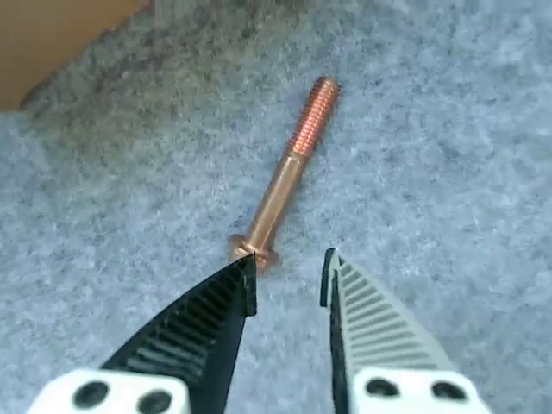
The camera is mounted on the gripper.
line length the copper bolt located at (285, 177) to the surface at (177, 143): 4.2 centimetres
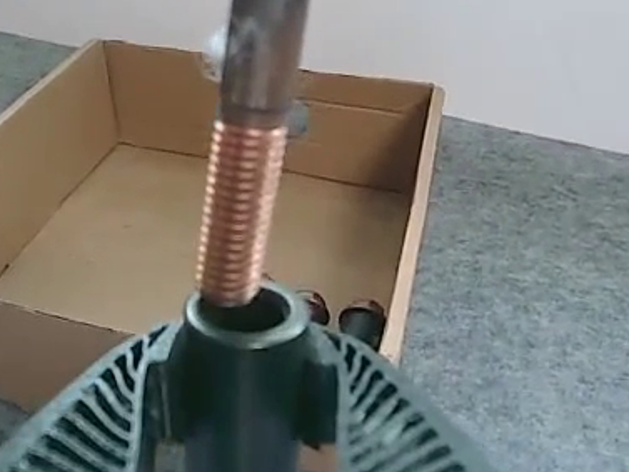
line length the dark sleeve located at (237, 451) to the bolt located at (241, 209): 3.8 centimetres
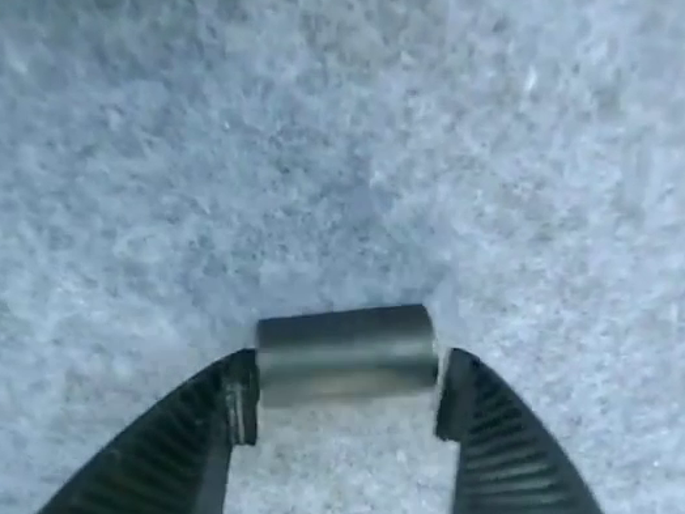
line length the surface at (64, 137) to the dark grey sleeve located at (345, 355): 7.0 centimetres
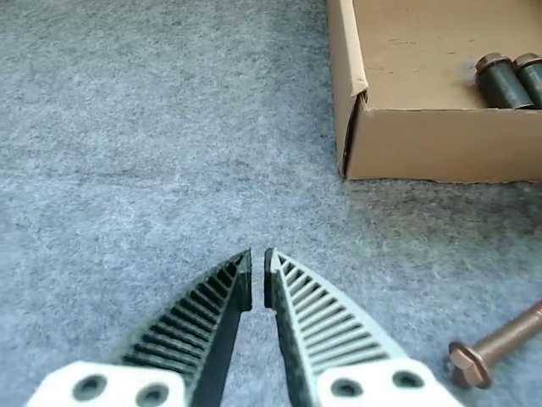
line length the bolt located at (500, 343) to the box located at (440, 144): 8.7 centimetres
